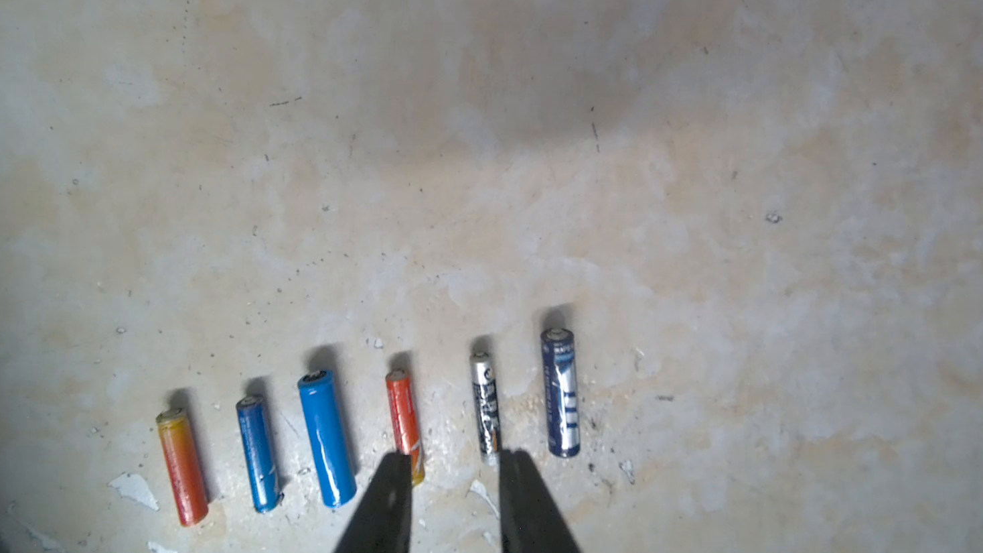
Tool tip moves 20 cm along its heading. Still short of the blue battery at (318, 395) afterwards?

No

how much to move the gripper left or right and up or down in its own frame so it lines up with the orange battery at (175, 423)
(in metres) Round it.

0.10 m to the left, 0.06 m down

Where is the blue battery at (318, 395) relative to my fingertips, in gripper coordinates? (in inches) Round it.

2 in to the left, 2 in down, 3 in forward

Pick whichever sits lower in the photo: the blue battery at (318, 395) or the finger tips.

The finger tips

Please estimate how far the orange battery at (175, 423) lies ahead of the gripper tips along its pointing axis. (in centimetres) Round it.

Roughly 6 cm

